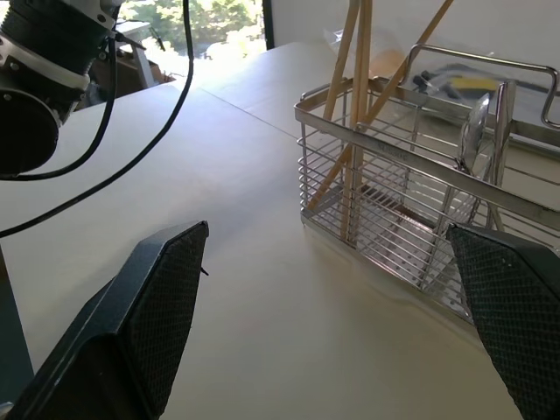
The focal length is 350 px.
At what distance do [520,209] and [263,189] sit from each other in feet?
0.961

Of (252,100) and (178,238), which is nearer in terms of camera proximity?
(178,238)

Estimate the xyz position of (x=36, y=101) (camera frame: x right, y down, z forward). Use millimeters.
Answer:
(-160, -72, 228)

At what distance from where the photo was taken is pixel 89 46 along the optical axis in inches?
9.66

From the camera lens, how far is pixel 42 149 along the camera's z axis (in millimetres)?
243

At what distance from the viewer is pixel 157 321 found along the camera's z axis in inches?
2.64

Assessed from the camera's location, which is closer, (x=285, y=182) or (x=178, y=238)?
(x=178, y=238)

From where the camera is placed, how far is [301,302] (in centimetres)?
30.7

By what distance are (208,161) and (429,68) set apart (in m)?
0.449

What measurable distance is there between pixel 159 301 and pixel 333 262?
0.283 metres

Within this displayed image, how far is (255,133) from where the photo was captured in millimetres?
548

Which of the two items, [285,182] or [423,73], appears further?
[423,73]

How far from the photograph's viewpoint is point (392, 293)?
0.305 m

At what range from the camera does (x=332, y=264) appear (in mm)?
335

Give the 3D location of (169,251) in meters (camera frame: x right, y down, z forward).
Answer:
(-0.023, 0.009, 0.075)

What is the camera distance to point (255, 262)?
0.346 metres

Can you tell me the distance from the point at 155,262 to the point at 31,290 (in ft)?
1.159

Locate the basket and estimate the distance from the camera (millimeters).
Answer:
(412, 166), 212 millimeters
